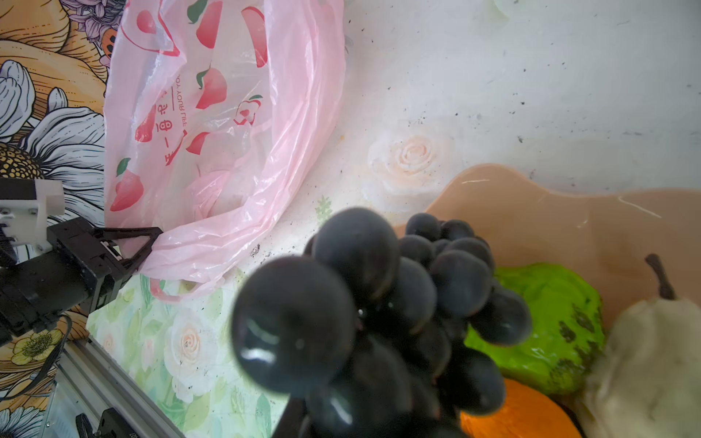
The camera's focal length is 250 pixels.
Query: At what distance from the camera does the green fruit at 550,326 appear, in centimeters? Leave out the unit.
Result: 12.1
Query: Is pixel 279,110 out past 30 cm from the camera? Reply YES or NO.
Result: NO
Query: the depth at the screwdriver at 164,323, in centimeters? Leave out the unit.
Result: can't see any screwdriver
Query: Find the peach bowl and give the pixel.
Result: 569,223
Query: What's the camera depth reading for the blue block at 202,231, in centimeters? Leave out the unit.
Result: not in the image
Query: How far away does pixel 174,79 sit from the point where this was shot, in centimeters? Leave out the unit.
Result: 26.4
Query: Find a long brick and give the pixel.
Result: not visible
